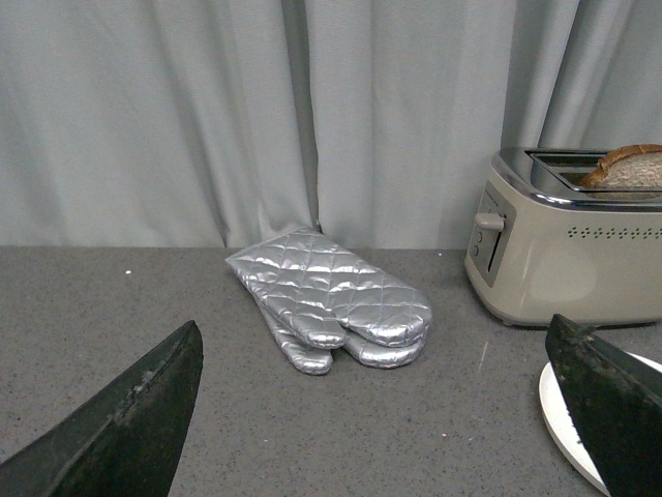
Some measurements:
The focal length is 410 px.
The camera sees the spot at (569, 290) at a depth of 0.480m.
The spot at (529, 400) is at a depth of 0.431m.
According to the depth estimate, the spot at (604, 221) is 0.422m from the camera.
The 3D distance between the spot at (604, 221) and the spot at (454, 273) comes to 0.229m.
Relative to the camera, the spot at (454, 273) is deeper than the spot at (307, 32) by 0.114m.
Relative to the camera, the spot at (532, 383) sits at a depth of 0.450m.
